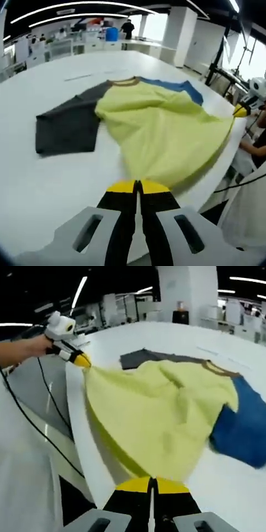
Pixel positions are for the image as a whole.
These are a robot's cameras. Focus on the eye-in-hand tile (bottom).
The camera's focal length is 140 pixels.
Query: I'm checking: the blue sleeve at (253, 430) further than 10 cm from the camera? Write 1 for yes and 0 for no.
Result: 1
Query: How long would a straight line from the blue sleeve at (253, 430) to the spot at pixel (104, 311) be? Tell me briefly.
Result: I get 630.3 cm.
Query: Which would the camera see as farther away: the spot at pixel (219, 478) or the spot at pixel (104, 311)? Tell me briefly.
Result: It would be the spot at pixel (104, 311).
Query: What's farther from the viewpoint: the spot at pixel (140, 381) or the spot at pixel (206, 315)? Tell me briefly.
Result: The spot at pixel (206, 315) is more distant.
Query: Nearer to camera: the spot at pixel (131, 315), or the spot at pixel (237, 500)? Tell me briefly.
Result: The spot at pixel (237, 500), by the look of it.
